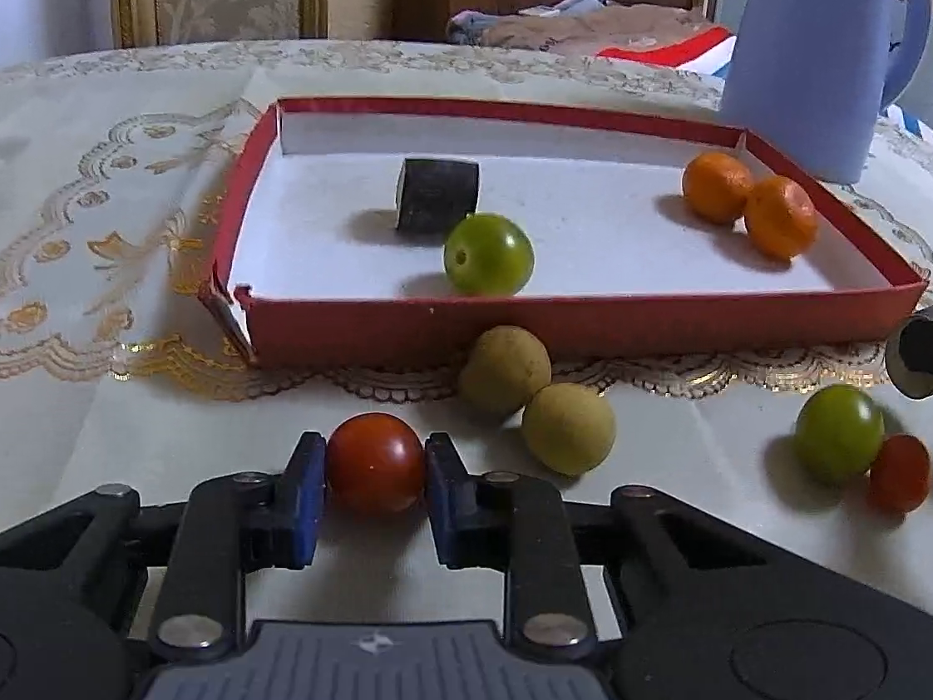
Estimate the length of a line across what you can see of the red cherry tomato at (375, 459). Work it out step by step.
Real size ≈ 2.5 cm
Opposite edges: (375, 412), (375, 517)
Size in pixels = 517 - 412 = 105 px
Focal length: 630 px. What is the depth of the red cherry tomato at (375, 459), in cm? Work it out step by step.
Depth = focal length · real size / size in pixels = 630 · 2.5 / 105 = 15.0 cm
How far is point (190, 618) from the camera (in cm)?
6.2
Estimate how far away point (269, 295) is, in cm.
24.0
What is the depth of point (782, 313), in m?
0.206
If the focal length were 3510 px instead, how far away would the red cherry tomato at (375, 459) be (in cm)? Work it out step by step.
Depth = focal length · real size / size in pixels = 3510 · 2.5 / 105 = 83.6 cm
